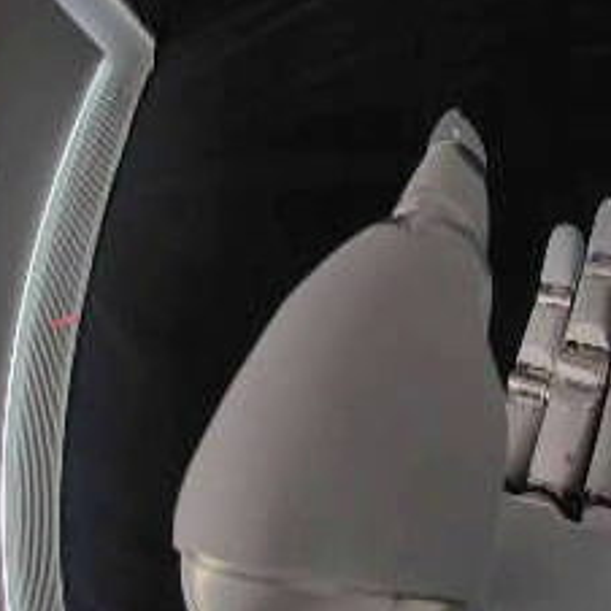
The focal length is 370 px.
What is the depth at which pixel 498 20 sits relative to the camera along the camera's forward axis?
26.36 inches

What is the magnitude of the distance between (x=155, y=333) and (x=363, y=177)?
70.9cm

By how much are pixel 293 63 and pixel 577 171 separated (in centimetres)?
83.6

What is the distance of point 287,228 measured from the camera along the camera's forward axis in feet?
2.843

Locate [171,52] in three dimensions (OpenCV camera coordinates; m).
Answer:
(-0.712, -0.928, 1.647)

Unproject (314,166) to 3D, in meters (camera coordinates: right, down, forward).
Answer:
(0.014, -0.261, 0.867)

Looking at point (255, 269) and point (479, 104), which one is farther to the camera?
point (255, 269)

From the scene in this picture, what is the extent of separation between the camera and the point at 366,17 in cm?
91.3

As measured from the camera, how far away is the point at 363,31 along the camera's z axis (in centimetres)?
90.3

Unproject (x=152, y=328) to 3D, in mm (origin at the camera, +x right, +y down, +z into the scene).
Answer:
(-461, 57, 1108)

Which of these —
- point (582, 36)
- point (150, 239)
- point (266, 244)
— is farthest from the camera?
point (150, 239)

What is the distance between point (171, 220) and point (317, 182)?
570 mm

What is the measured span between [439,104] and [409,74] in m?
0.121

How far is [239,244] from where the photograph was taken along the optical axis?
95.4cm

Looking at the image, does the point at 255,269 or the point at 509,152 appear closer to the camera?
the point at 509,152

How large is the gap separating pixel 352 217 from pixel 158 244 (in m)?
0.726

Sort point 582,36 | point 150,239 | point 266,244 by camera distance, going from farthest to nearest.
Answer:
point 150,239
point 266,244
point 582,36

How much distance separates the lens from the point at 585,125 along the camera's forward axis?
507 millimetres

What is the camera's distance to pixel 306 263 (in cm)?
79.9

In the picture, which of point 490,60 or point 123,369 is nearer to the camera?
point 490,60

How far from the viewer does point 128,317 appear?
121.5 centimetres

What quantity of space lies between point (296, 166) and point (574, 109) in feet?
2.104

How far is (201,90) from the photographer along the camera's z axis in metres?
1.319
